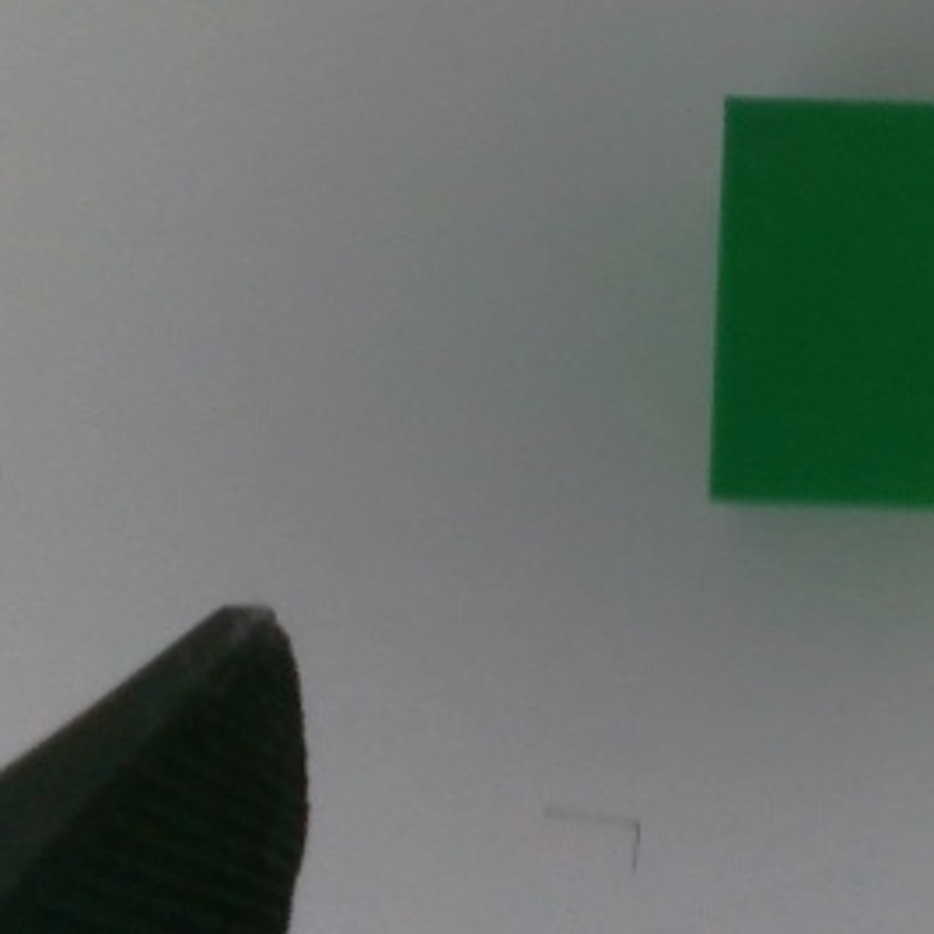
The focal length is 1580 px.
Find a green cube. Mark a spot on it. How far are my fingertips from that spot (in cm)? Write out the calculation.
Where the fingertips would meet: pixel (781, 722), depth ~ 11.9 cm
Green cube: pixel (921, 302), depth ~ 18.7 cm
Forward = object depth - fingertip depth = 18.7 - 11.9 = 6.8 cm
Right of the fingertips ~ 2.0 cm
Down from the fingertips ~ -3.1 cm
Straight-line distance = sqrt(forward**2 + right**2 + down**2) = sqrt(6.8**2 + 2.0**2 + (-3.1)**2) = 7.7 cm
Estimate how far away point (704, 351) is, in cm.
24.1
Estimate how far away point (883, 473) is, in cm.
18.6
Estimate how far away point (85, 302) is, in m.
0.245
